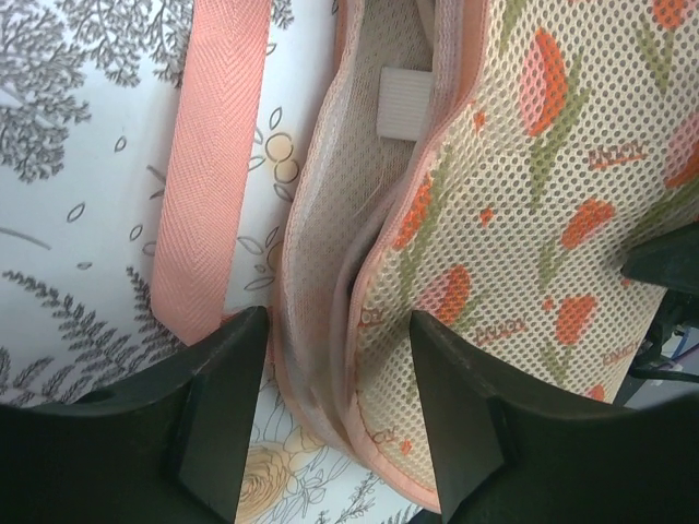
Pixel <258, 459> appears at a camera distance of 0.17 metres.
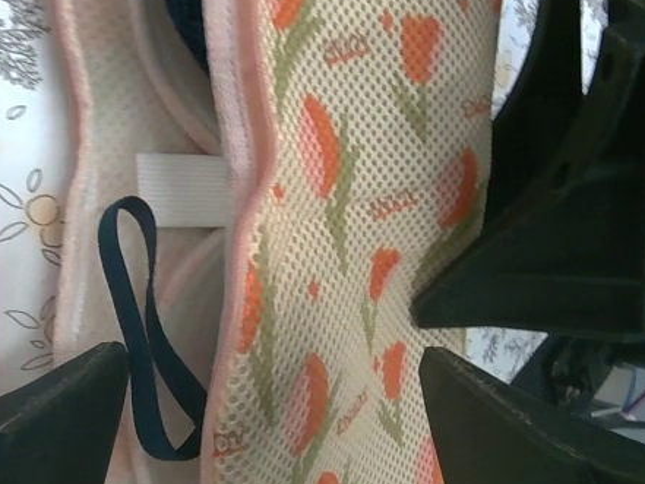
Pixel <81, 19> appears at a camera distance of 0.16 metres.
